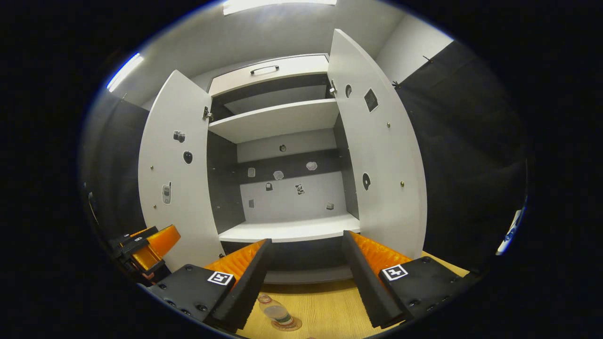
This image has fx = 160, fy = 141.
> What's the range from the camera to the point at (291, 196)?
30.5 in
> What is the depth value of the point at (413, 234)?
6.4 in
> Is the point at (225, 87) more remote from the camera than the point at (333, 163)? True or false?
false
> What's the z-distance of the point at (246, 133) from the camera?
25.2 in
> Quick one: depth of the point at (258, 67)?
18.8 in
> The point at (408, 193) is how far from the camera?
7.3 in
> Based on this photo, what's the distance between the point at (413, 234) and the point at (291, 196)?
25.6 in
> What is the Euclidean distance between the point at (225, 87) and the point at (333, 163)?
26.4 in
